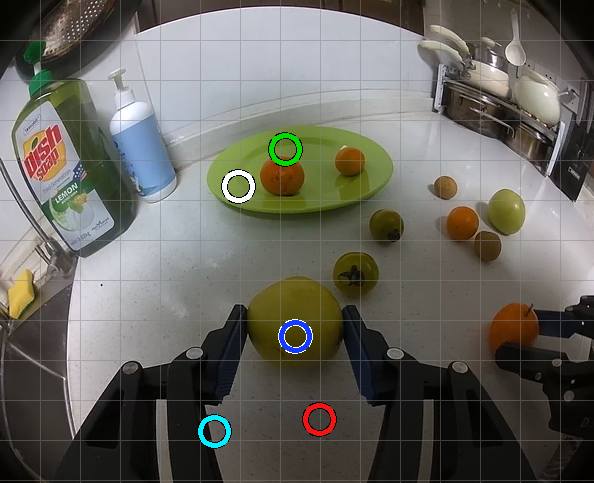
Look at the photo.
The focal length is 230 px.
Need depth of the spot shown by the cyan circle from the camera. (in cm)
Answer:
9.6
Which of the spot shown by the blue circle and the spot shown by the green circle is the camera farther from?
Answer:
spot shown by the green circle
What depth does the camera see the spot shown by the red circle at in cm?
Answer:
10.0
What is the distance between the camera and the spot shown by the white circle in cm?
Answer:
23.0
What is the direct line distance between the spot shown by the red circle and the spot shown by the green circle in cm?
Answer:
31.1
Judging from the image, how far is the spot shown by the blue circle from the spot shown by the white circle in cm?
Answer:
18.3
